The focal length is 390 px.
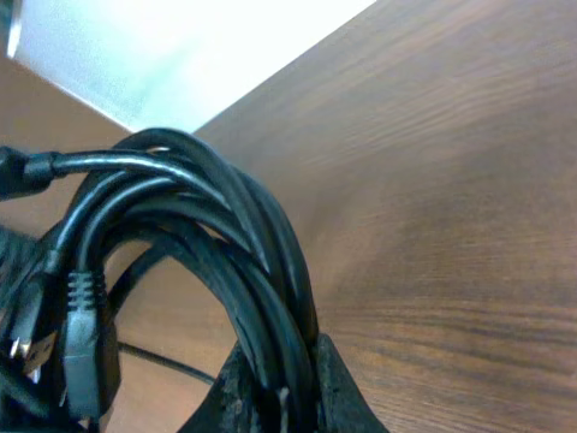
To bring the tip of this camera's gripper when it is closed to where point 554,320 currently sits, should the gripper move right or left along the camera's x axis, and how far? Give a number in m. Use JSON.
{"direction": "right", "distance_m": 0.115}

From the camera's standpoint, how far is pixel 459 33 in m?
0.314

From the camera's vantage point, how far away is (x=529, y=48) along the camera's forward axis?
25.1cm

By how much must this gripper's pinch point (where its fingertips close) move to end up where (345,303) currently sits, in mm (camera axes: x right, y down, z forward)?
(38, 26, 176)

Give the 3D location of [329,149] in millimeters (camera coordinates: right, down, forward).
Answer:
(41, -66, 387)

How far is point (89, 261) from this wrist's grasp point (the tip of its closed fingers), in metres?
0.068

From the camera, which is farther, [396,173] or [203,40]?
[203,40]

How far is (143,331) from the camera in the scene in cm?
54.4

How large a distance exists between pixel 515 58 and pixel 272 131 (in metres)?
0.320

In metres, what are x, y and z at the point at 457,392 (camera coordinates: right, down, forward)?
(0.081, 0.085, 0.186)

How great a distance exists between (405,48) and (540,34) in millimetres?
134

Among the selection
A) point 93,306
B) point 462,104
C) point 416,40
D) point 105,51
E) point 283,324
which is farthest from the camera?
point 105,51

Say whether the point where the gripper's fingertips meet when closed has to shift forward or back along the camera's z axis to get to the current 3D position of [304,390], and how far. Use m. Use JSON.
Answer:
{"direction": "back", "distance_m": 0.029}

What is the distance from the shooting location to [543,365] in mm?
163

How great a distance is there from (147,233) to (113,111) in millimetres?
890

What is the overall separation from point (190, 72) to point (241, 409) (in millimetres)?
712

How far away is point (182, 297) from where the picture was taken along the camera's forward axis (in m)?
0.495

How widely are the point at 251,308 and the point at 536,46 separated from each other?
0.267m

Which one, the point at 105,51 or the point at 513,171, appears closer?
the point at 513,171

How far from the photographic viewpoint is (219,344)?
372mm

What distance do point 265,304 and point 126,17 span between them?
2.239 ft

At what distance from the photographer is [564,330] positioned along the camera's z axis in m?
0.163

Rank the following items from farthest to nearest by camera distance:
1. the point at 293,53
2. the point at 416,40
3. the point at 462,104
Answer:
1. the point at 293,53
2. the point at 416,40
3. the point at 462,104

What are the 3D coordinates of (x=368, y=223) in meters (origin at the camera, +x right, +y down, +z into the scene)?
(0.060, 0.005, 0.293)

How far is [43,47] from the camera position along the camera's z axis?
2.479 feet

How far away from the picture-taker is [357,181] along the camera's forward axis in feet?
1.074
